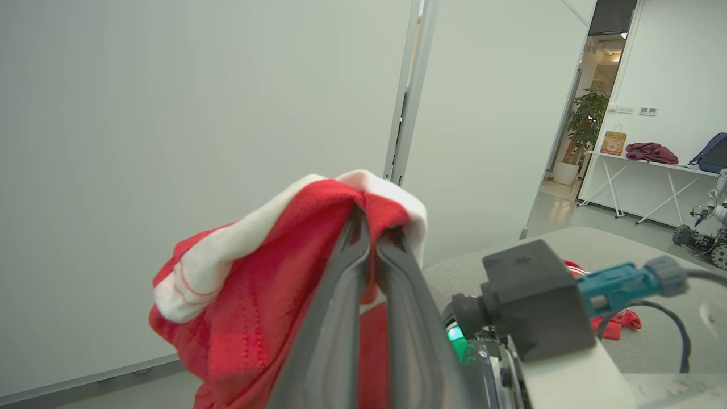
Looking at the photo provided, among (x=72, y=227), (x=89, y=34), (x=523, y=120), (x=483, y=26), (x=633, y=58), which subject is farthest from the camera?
(x=633, y=58)

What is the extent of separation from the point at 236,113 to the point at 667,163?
13.549ft

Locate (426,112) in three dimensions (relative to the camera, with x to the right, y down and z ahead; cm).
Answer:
(18.6, -31.2, 82.4)

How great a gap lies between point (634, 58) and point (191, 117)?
489.4 cm

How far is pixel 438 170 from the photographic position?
3.082 ft

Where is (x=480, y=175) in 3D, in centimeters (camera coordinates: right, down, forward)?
(44.9, -16.0, 107.1)

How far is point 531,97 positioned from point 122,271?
4.581 ft

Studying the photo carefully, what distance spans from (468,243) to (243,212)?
93.7cm

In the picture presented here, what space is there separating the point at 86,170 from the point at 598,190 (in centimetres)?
466.6

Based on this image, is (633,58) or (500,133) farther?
(633,58)

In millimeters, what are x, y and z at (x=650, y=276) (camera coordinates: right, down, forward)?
(107, 22, 98)

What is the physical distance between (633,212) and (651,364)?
3.952 m

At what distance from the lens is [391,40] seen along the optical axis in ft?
2.224

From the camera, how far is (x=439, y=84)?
809 millimetres

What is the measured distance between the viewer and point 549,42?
1014 mm

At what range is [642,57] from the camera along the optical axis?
3138mm

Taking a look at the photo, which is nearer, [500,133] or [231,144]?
[231,144]

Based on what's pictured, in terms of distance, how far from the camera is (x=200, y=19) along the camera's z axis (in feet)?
1.519

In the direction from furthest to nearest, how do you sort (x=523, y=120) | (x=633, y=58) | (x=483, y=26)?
1. (x=633, y=58)
2. (x=523, y=120)
3. (x=483, y=26)

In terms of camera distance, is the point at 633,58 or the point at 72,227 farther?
the point at 633,58

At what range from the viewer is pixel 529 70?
100.9 cm

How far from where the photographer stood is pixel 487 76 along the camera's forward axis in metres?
0.906

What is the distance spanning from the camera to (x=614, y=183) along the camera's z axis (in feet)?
11.092
